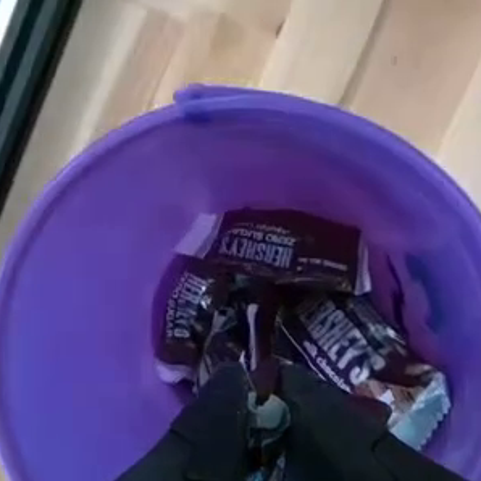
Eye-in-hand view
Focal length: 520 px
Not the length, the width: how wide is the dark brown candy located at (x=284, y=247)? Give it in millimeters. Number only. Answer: 29
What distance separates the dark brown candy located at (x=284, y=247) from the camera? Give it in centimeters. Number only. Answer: 20.2
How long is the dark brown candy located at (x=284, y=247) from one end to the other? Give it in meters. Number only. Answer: 0.071
